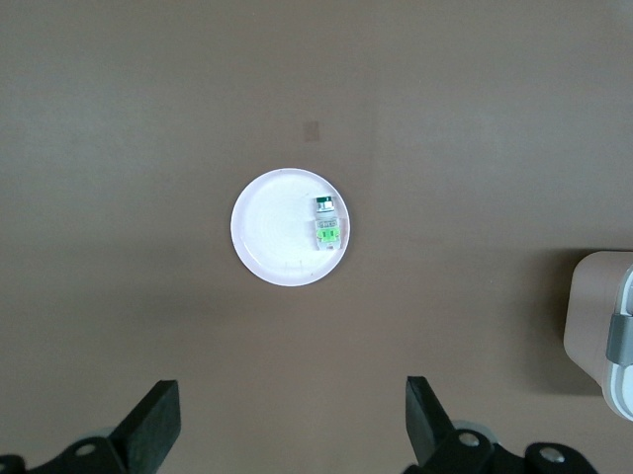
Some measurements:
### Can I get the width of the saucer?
About 18.6 cm

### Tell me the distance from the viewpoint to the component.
About 58.3 cm

